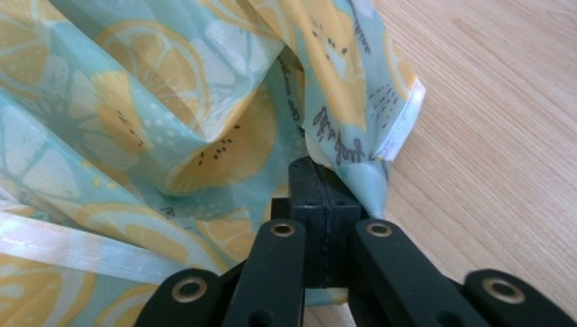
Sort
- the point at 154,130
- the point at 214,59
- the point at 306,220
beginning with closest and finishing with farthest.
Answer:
1. the point at 306,220
2. the point at 154,130
3. the point at 214,59

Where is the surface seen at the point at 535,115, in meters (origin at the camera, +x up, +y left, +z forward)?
(0.023, -0.119, 0.141)

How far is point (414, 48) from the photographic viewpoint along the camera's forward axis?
0.156 metres

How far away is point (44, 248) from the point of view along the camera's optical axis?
8.1cm

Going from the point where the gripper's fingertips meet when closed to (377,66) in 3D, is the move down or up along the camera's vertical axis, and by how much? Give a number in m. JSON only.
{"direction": "up", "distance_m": 0.042}

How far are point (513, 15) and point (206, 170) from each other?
198mm

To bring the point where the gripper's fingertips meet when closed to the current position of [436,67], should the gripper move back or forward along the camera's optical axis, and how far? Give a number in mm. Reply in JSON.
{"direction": "forward", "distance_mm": 39}

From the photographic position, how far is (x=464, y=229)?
113 millimetres

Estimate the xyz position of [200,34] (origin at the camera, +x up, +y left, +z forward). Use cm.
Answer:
(5.4, 3.7, 12.5)

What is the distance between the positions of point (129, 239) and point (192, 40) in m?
0.084

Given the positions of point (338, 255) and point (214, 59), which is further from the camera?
point (214, 59)

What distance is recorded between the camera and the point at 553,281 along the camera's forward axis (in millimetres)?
107

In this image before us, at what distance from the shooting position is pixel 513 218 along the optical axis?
0.116m

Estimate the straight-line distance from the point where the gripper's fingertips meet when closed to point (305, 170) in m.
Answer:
0.015

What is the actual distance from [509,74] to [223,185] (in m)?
0.155

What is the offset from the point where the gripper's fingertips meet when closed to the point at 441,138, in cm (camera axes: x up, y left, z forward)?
(1.8, -6.0, 1.9)

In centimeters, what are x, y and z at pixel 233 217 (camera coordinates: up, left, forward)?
(-1.9, 2.0, 10.6)

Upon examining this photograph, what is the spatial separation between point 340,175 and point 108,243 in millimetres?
71

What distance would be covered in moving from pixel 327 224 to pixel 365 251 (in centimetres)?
1.5

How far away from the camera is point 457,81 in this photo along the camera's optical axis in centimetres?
14.8

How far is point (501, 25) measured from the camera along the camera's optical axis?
169mm

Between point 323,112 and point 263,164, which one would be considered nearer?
point 323,112

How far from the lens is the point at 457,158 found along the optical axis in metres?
0.127

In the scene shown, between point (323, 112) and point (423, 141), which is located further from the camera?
point (423, 141)

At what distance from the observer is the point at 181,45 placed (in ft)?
0.416

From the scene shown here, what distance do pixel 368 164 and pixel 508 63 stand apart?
127 millimetres

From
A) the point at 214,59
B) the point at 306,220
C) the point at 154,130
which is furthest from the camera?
the point at 214,59
